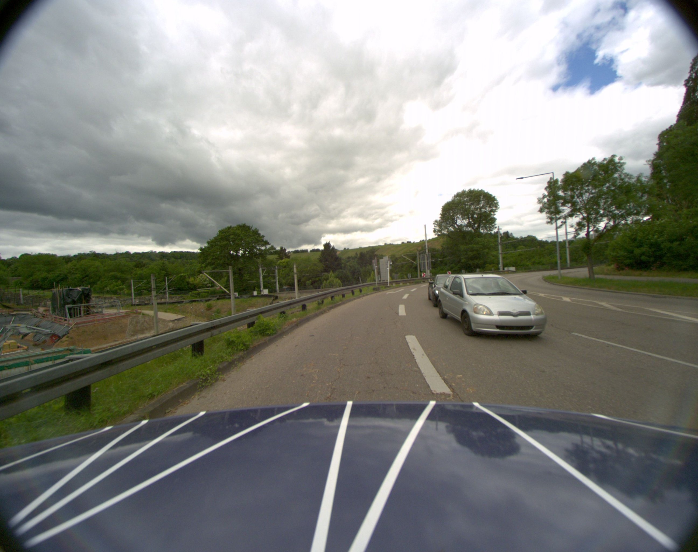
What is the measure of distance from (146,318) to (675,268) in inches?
2539

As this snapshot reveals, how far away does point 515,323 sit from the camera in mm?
5255

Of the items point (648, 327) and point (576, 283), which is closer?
point (648, 327)

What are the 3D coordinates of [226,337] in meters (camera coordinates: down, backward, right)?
(1.23, -5.15, -2.60)

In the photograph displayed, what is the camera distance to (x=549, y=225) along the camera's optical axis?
71.9 ft

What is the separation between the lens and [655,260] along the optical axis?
22300 mm

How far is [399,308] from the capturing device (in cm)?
1194

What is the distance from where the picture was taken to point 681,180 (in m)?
11.7

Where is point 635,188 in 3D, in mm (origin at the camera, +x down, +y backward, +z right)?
(-6291, -17168, 19938)

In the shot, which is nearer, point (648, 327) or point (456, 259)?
point (648, 327)

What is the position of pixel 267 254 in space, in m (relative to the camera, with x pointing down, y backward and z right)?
(-7.24, -73.85, -25.08)

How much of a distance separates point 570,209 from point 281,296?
150 feet

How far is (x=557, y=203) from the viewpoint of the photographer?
62.4 feet

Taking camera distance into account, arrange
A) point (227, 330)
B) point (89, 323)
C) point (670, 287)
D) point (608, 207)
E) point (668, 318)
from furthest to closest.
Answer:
1. point (89, 323)
2. point (608, 207)
3. point (670, 287)
4. point (668, 318)
5. point (227, 330)

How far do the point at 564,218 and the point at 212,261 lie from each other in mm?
65997

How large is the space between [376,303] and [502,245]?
56538mm

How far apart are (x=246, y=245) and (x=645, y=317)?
63.5 meters

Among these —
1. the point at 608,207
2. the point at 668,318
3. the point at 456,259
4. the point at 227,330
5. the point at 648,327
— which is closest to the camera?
the point at 227,330

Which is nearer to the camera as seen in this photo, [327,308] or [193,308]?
[327,308]

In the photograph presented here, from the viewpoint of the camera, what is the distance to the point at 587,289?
56.6ft

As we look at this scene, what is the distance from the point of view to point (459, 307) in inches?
250

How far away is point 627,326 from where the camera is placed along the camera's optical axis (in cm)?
710

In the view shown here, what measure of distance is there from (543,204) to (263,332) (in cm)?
2506
